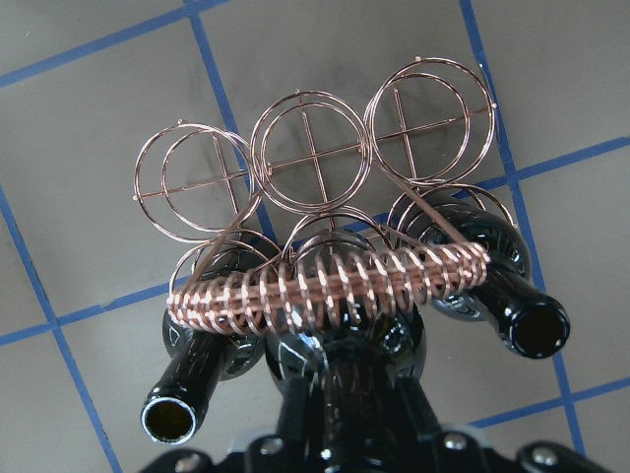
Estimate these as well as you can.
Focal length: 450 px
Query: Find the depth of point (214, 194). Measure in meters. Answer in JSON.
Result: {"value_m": 0.442}
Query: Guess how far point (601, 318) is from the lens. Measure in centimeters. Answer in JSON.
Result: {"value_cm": 45.1}
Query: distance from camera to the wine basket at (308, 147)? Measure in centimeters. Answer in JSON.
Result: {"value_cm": 43.0}
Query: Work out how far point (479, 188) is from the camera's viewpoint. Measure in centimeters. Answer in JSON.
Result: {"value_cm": 42.6}
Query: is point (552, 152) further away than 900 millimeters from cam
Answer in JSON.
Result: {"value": false}
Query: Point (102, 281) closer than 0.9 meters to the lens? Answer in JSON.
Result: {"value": true}
